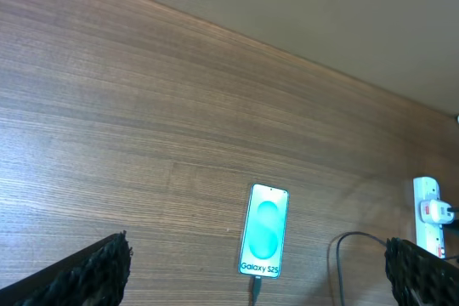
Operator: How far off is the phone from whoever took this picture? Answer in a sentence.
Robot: From the viewpoint of this photo, the phone is 45.2 centimetres away.
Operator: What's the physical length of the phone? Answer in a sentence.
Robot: The longest measurement of the phone is around 14.4 centimetres.
